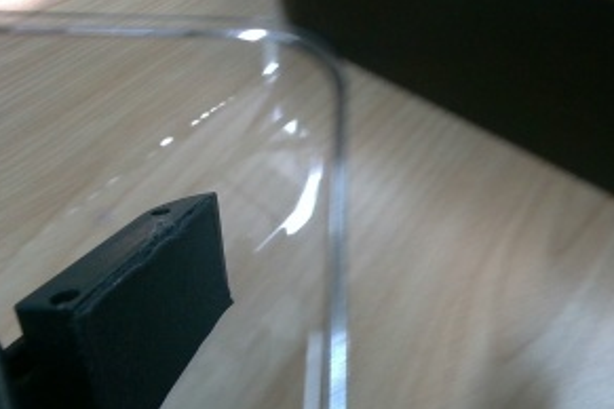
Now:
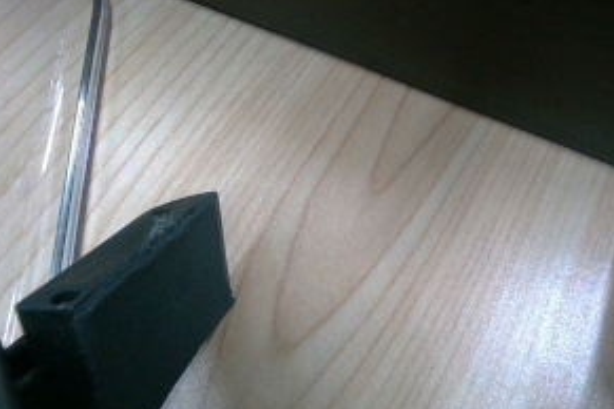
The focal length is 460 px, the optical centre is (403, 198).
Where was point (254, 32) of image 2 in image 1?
[455, 120]
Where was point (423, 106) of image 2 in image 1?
[585, 192]
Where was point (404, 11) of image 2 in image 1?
[597, 127]
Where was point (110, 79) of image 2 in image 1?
[348, 143]
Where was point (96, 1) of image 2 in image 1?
[331, 83]
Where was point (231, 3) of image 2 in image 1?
[442, 98]
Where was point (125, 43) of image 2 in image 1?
[356, 117]
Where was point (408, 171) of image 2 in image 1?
[579, 240]
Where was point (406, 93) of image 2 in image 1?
[572, 181]
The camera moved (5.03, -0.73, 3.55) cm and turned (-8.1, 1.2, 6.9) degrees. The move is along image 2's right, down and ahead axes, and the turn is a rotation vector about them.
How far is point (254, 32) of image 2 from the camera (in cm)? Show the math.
In image 1: (455, 120)
Lens distortion: small
Without the rotation = (455, 120) rotated by (8.1, -1.2, -6.9) degrees = (433, 46)
Disparity in x = 433 − 254 = 179 px
Pixels from centre = 433 − 403 = 30 px
Depth = (focal length × move right − pixels from centre × move ahead) / disparity = (460 × 5.03 − 30 × 3.55) / 179 = (2313.8 − 106.5) / 179 = 2207.3 / 179 = 12.3 cm
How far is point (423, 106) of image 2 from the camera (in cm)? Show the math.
In image 1: (585, 192)
Lens distortion: small
Without the rotation = (585, 192) rotated by (8.1, -1.2, -6.9) degrees = (571, 105)
Disparity in x = 571 − 423 = 148 px
Pixels from centre = 571 − 403 = 168 px
Depth = (focal length × move right − pixels from centre × move ahead) / disparity = (460 × 5.03 − 168 × 3.55) / 148 = (2313.8 − 596.4) / 148 = 1717.4 / 148 = 11.6 cm
